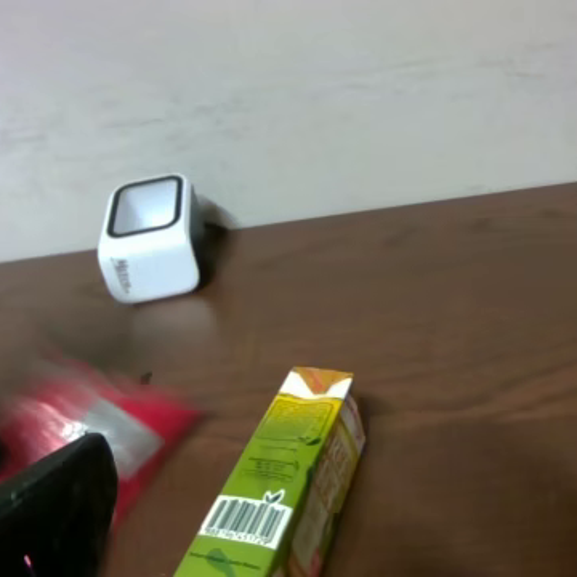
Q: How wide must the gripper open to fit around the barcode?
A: 1.8 centimeters
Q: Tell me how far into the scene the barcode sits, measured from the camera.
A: 21.8 centimeters
